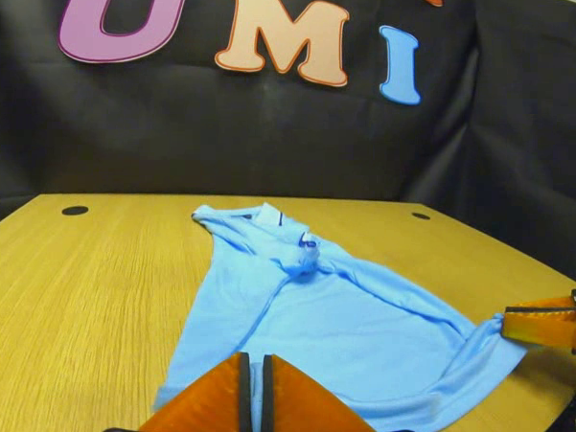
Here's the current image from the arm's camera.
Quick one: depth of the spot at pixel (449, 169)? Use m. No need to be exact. Maybe 0.86 m.
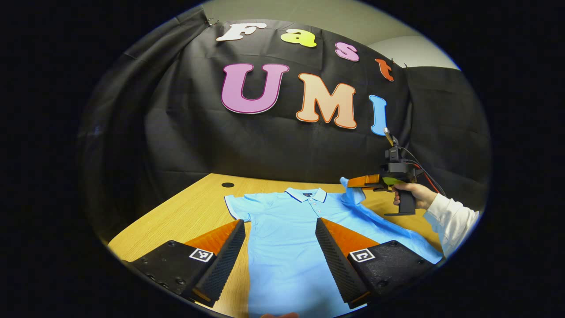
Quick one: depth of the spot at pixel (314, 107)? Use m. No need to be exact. Maybe 0.62 m.
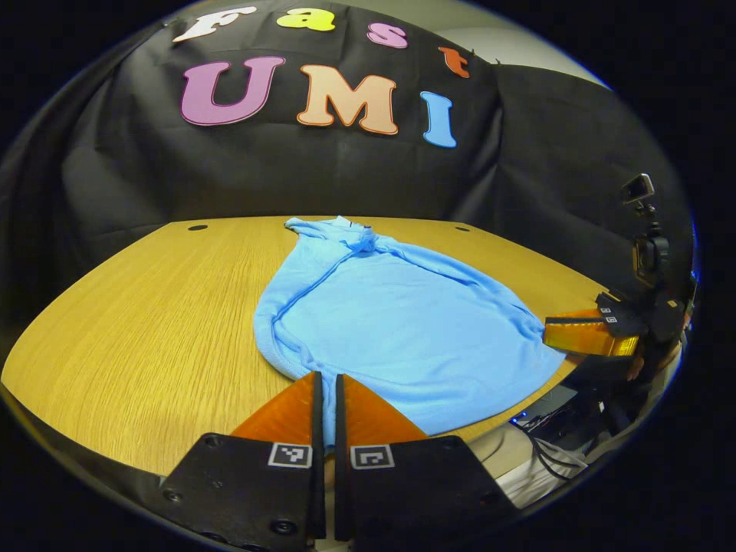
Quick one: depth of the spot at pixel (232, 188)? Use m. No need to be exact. Maybe 0.59 m.
